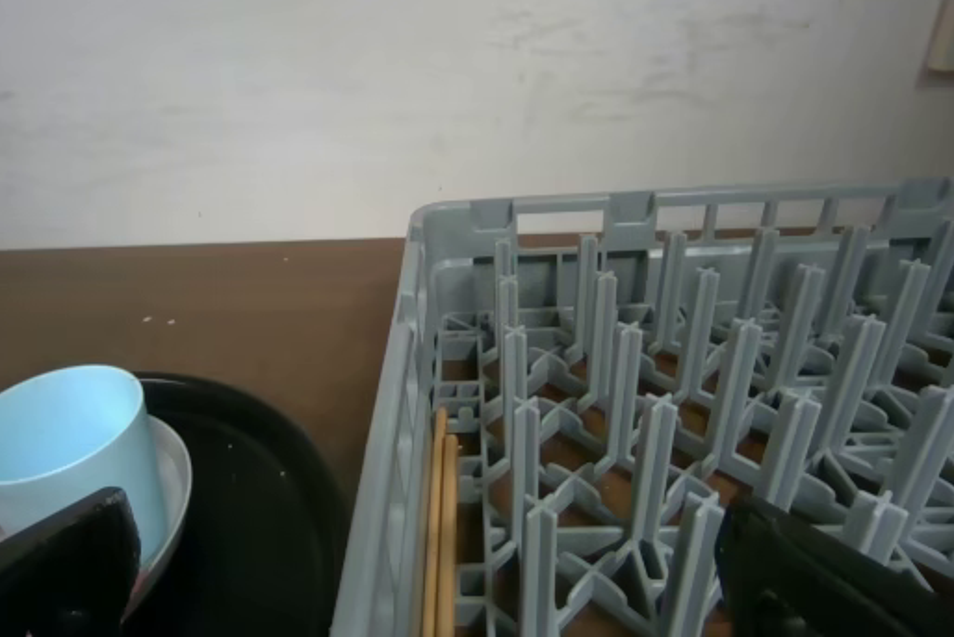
the small black tray at column 247, row 582 from fingertips, gripper axes - left by 3.2 inches / down by 6.6 inches / forward by 5.1 inches
required lateral move for the blue cup at column 54, row 442 - left
forward gap from the gripper tips along the tool axis to the blue cup at column 54, row 442 - 6.2 inches
